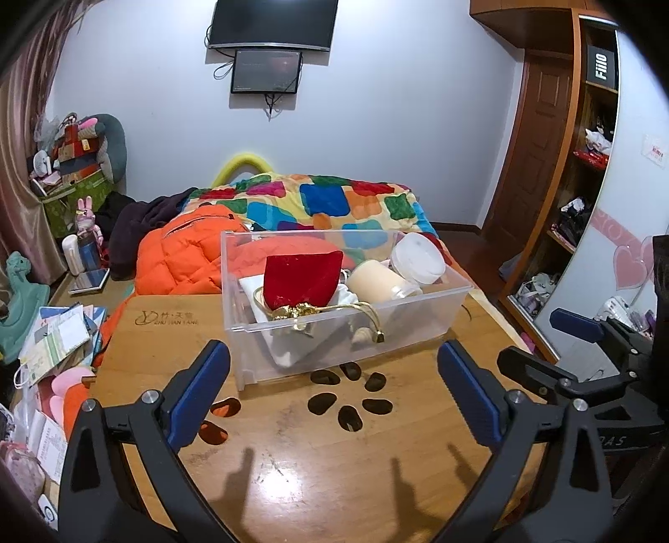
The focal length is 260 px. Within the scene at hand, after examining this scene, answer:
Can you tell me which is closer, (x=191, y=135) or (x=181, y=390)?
(x=181, y=390)

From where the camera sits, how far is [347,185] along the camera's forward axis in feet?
2.901

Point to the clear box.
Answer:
(418,322)

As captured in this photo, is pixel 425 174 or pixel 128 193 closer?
pixel 128 193

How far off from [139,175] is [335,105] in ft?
4.599

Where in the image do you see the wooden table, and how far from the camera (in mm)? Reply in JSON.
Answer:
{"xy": [292, 451], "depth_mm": 156}

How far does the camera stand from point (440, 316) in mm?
264

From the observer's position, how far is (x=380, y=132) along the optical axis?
1.599 m

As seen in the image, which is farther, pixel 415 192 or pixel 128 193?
pixel 415 192

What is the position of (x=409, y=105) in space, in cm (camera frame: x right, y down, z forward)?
(53.5, -117.6, 150.3)

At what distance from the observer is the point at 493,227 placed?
211.0cm

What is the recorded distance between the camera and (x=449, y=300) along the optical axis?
25.2cm

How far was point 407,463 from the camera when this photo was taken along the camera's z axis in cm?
15.4

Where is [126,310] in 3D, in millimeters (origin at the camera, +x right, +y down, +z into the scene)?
(-256, 51, 237)

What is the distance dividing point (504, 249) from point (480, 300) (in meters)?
1.860

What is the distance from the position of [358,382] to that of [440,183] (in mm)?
2125

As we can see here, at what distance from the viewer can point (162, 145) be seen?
4.067 feet

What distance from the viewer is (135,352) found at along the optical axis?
19.5 cm

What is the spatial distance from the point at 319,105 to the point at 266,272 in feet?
5.114
